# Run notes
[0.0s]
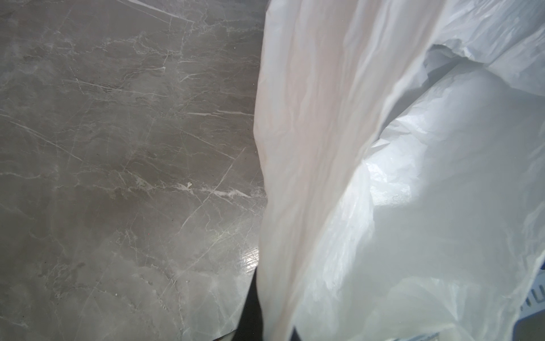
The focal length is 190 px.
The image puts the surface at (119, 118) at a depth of 267 millimetres.
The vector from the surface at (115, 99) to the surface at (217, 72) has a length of 149 millimetres.
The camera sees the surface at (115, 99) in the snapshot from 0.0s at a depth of 267 millimetres.
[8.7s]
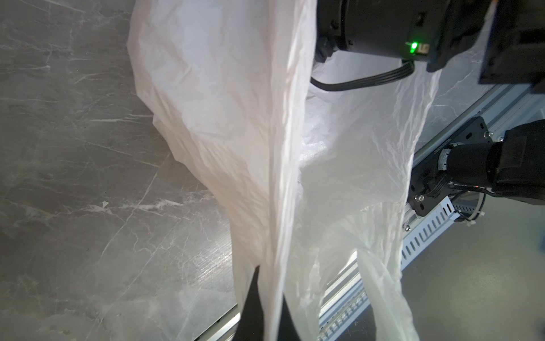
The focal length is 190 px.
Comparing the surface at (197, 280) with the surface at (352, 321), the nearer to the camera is the surface at (197, 280).
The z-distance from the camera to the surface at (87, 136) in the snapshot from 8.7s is 221 millimetres.
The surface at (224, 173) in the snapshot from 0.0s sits 261 millimetres from the camera.
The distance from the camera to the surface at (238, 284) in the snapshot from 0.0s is 262 millimetres.
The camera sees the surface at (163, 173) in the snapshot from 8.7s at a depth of 238 millimetres.
